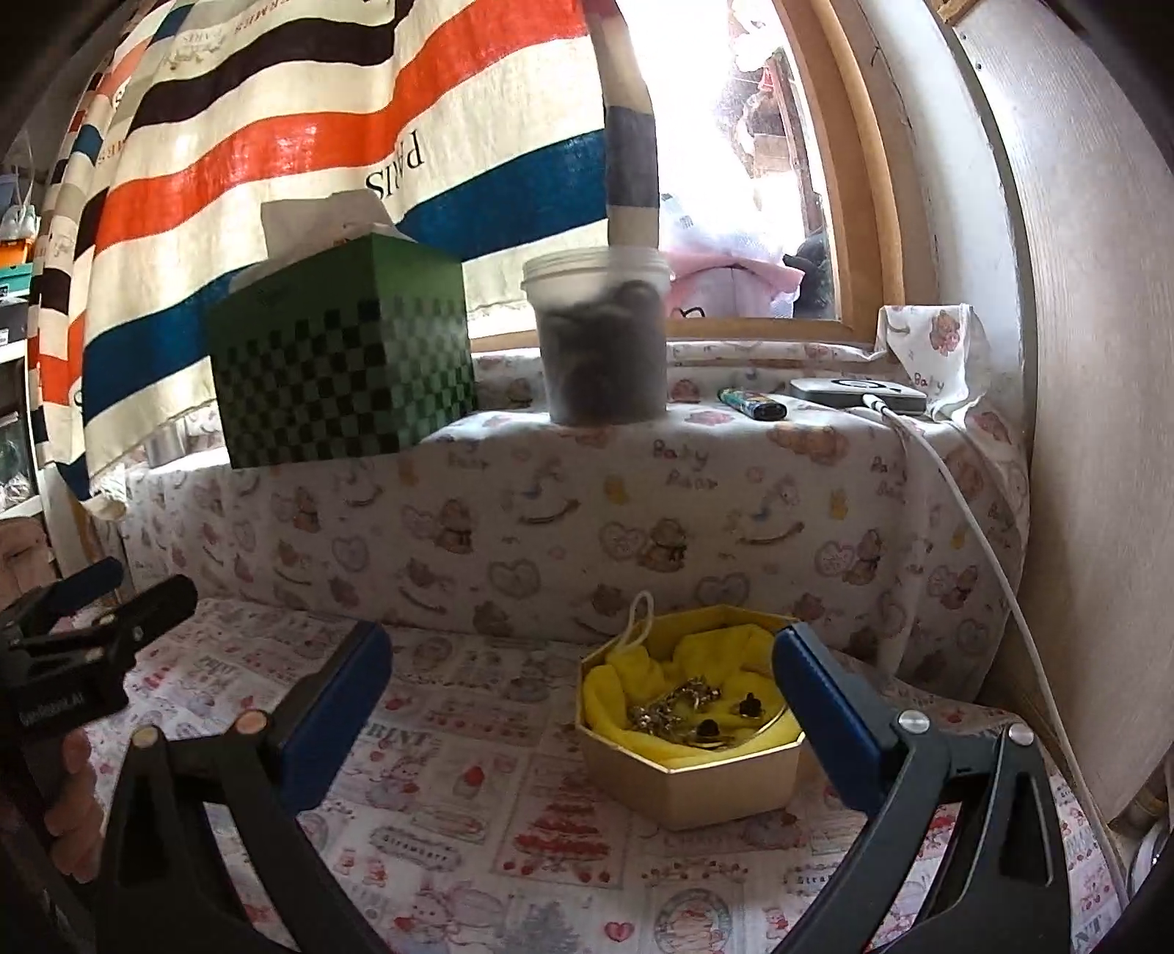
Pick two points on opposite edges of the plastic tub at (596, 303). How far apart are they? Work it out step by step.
True span ≈ 7.5 cm
Opposite edges: (539, 342), (664, 330)
Span in pixels = √((664 − 539)² + (342 − 330)²) = 126 px
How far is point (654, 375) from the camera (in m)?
0.262
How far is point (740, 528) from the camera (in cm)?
24.4
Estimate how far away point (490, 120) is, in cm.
22.1
